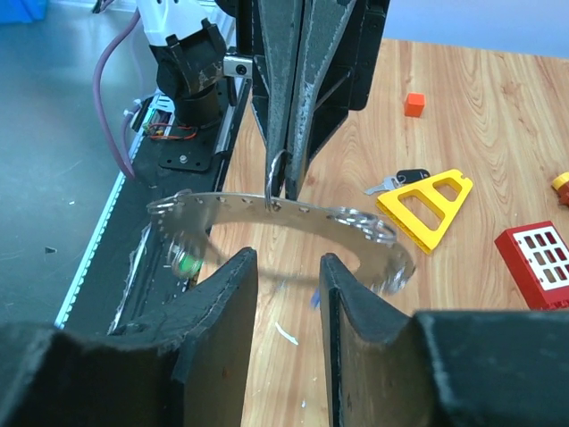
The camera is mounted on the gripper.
If a marble started at the key at [389, 185] and rolled straight toward the left edge of the photo, would it cross the photo's centre line? Format: JSON
=> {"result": "yes"}
If the left and right halves of the photo were swapped, would the yellow triangular block at [426, 237] end up in the left half? Format: JSON
=> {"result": "yes"}
